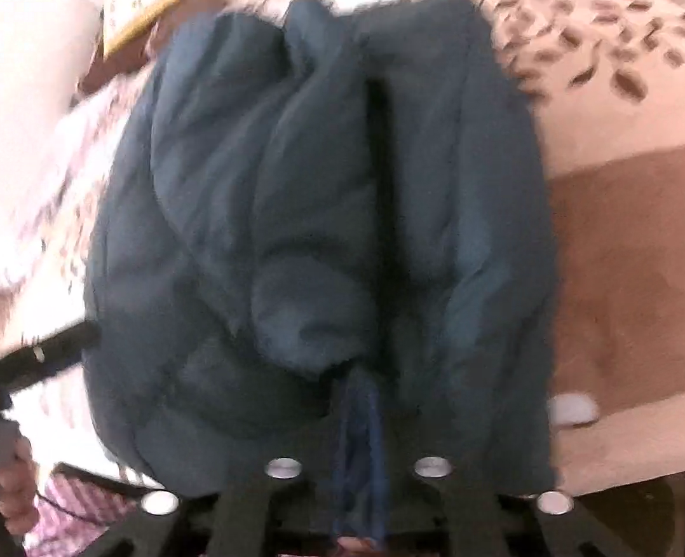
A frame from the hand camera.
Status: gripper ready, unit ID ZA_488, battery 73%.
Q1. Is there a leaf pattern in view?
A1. Yes, there are brown leaf shapes on the light fabric at the upper right.

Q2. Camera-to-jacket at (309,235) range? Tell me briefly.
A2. Close to 136 mm.

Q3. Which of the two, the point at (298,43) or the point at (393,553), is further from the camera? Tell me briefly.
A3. The point at (298,43).

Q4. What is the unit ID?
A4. The unit ID is ZA_488.

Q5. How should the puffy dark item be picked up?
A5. Pinch a thick fold and lift slowly.

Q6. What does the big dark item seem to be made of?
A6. It seems to be made of soft, padded fabric.

